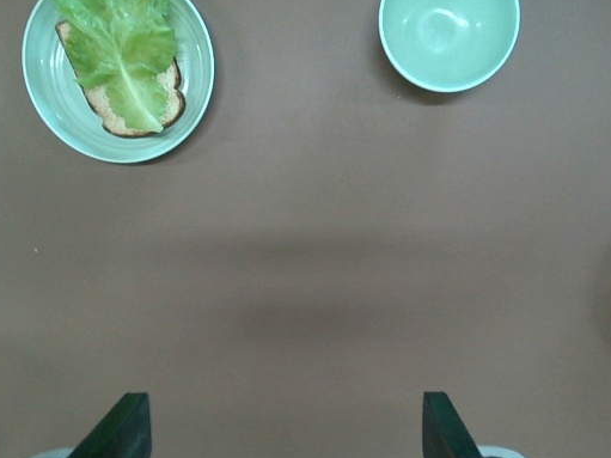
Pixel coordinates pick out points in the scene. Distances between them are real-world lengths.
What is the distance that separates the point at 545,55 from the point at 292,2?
0.28m

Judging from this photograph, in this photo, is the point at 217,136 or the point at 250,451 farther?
the point at 250,451

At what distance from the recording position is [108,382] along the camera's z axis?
0.56m

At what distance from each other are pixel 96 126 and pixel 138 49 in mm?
97

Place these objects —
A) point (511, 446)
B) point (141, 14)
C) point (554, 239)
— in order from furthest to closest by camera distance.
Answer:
point (511, 446) > point (554, 239) > point (141, 14)

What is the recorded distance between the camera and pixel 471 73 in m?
0.46

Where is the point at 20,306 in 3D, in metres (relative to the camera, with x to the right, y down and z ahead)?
(-0.335, 0.092, 0.551)

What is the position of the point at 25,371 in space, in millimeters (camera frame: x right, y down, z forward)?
(-338, 172, 563)

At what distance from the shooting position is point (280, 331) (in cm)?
54.2

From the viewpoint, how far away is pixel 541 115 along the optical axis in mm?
493

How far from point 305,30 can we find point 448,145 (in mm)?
197

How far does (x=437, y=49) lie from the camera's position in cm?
47.4

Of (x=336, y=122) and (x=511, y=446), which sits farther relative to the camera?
(x=511, y=446)

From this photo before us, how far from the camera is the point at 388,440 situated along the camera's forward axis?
22.03 inches

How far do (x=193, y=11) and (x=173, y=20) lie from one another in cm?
2.8

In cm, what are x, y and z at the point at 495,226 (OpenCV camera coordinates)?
(21.4, -0.3, 51.4)

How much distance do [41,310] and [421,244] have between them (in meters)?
0.45

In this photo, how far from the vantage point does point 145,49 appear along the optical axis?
1.561 ft

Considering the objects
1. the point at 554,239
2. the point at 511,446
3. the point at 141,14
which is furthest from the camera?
the point at 511,446

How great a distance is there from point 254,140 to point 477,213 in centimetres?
26.1

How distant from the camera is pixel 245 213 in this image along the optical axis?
522 mm

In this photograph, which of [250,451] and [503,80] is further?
[250,451]

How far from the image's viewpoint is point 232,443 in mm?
567
